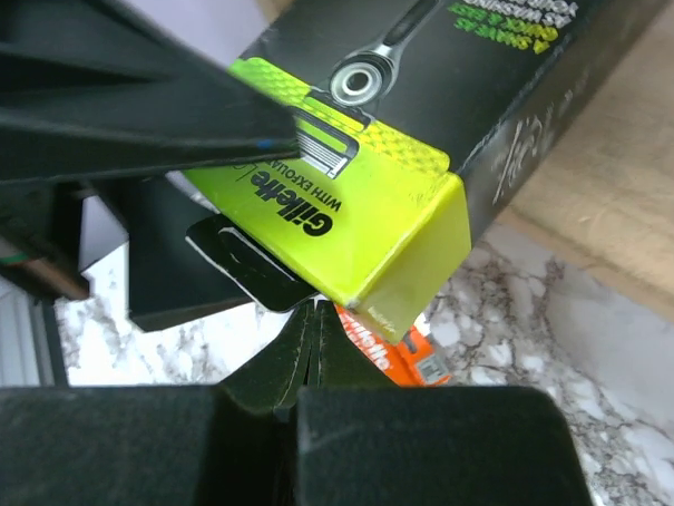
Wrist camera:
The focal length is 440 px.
point (464, 480)/point (36, 133) farther from lens ... point (36, 133)
real distance point (271, 58) to point (36, 133) (inches) ... 3
dist point (435, 221) to point (464, 480) (inches) ... 3
camera depth of point (301, 6) (inches) ... 6
deeper object, point (271, 58) vs point (238, 38) ... point (238, 38)
point (103, 233) depth (from camera) (inches) ... 21
camera range to point (435, 221) (inches) ... 4
est. distance point (301, 6) to point (103, 233) (inches) ... 18
